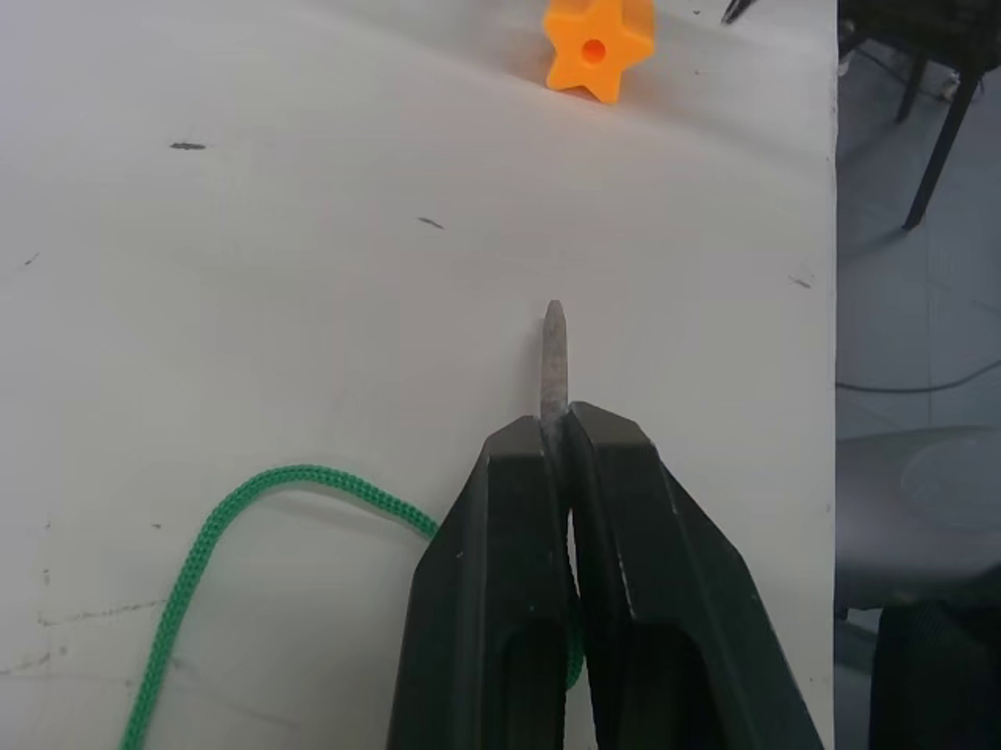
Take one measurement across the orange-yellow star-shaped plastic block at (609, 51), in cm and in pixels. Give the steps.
Physical size ~ 2.9 cm
Edges: (556, 51), (652, 51)
Apparent size = 652 - 556 = 96 px
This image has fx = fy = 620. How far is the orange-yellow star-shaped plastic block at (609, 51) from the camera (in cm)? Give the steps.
Distance = focal length * physical size / apparent size = 620 * 2.9 / 96 = 18.7 cm
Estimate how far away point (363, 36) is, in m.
0.192
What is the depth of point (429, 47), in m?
0.195
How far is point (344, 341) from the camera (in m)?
0.127
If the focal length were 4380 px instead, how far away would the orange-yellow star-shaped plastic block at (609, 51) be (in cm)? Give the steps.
Distance = focal length * physical size / apparent size = 4380 * 2.9 / 96 = 132.3 cm
